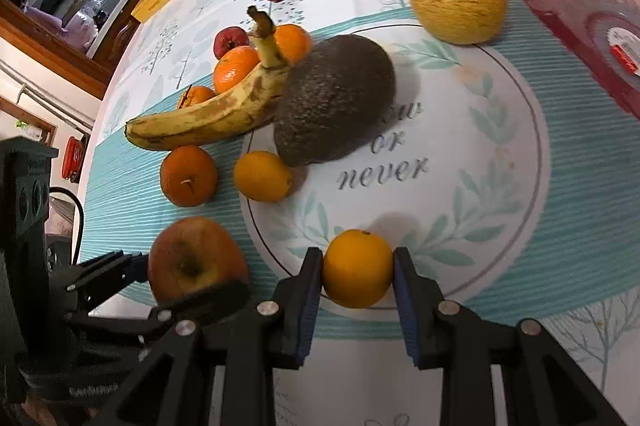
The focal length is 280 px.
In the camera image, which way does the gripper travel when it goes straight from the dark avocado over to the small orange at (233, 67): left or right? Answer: Left.
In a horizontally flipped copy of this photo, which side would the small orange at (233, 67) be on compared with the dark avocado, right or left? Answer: Right.
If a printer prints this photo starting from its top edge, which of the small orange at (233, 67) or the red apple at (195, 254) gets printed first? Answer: The small orange.
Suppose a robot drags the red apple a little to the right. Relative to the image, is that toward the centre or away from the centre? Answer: Toward the centre.
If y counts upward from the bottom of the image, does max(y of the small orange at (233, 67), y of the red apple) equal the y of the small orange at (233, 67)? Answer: Yes.
